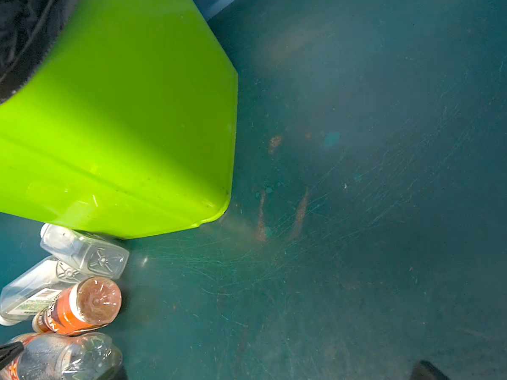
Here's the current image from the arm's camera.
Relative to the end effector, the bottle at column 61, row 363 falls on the left.
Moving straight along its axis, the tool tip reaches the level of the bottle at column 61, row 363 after 15.7 cm.
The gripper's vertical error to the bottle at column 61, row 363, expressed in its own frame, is 19.5 cm down.
